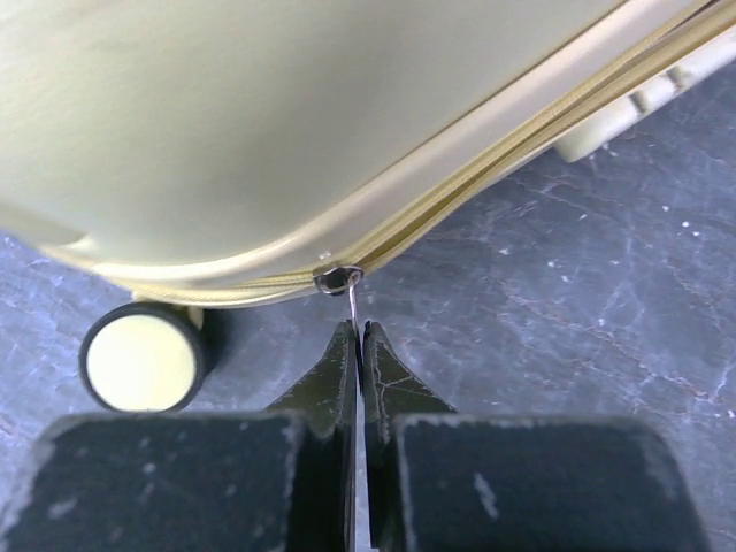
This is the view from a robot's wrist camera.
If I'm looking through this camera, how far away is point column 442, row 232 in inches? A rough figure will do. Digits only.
10
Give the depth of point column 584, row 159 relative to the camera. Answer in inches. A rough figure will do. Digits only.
10
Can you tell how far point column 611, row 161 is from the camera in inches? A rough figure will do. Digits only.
10
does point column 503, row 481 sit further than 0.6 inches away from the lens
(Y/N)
Y
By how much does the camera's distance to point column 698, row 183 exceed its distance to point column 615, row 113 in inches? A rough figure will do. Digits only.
4
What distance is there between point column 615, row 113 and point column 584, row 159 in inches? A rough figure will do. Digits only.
4
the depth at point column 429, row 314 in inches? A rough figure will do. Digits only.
10
